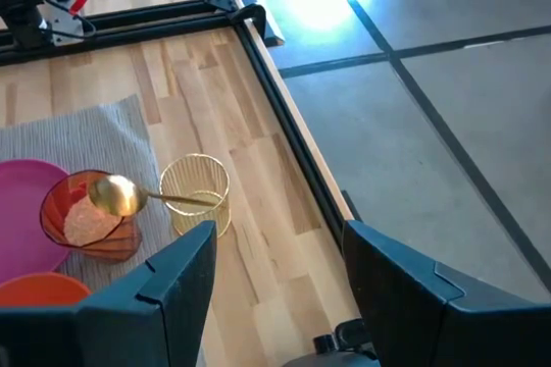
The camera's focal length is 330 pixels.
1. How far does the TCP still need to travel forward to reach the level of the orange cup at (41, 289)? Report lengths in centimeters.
20.0 cm.
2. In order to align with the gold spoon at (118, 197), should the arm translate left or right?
That's left.
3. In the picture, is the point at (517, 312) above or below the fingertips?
The point at (517, 312) appears below the fingertips in the picture.
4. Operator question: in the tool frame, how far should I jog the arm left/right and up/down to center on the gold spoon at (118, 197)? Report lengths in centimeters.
You'd move 14.0 cm to the left and 6.5 cm down.
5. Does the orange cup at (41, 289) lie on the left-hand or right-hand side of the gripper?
Left, that's it.
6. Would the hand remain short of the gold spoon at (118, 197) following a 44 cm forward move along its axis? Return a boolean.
false
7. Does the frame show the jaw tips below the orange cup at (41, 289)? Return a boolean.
False.
